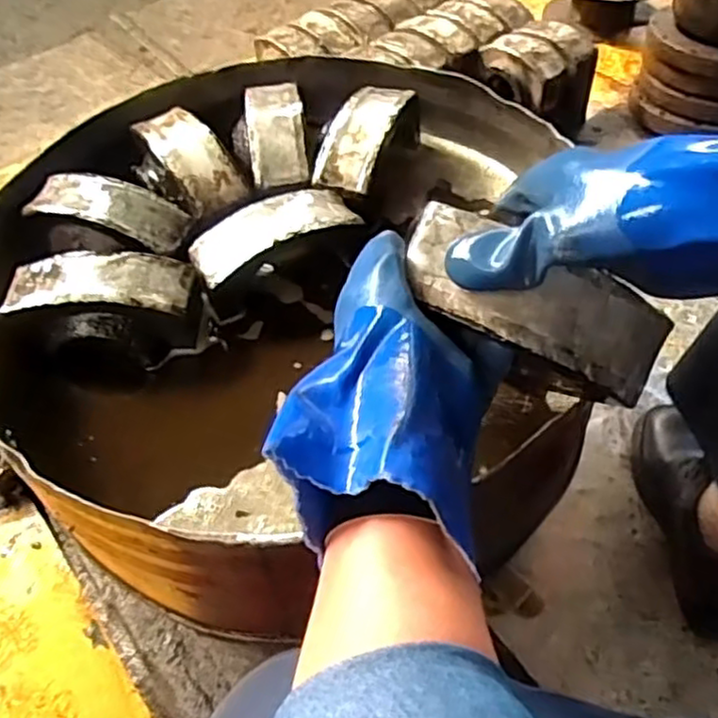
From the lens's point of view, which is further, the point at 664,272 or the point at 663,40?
the point at 663,40

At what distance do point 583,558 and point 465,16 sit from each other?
0.982 metres

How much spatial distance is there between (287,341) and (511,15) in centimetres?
96.2

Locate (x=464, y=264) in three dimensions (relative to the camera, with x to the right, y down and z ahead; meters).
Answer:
(0.057, -0.052, 0.390)

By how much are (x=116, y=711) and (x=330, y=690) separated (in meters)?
0.679

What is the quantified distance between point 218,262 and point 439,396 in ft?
1.198

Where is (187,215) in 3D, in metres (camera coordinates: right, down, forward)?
(-0.168, -0.141, 0.701)

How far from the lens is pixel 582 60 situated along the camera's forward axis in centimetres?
120.4

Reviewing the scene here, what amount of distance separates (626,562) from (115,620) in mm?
607

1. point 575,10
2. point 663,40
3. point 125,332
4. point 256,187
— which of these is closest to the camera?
point 125,332

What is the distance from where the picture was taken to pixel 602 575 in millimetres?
828

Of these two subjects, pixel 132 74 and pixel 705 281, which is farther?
pixel 132 74

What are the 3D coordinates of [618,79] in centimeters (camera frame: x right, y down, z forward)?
(53.4, -57.5, 146.6)

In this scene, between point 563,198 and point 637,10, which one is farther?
point 637,10

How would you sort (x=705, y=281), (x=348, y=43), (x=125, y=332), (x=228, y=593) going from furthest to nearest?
(x=348, y=43) → (x=125, y=332) → (x=228, y=593) → (x=705, y=281)

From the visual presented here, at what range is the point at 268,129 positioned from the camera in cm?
74.4

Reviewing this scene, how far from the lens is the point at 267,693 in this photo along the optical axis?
29.9 centimetres

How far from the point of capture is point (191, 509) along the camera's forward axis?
55.8 cm

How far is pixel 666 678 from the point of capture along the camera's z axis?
76.2cm

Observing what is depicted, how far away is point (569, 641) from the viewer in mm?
786

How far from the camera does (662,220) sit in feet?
1.100

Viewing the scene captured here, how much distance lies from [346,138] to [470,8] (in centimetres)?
76.0

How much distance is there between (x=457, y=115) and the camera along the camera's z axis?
0.794 m
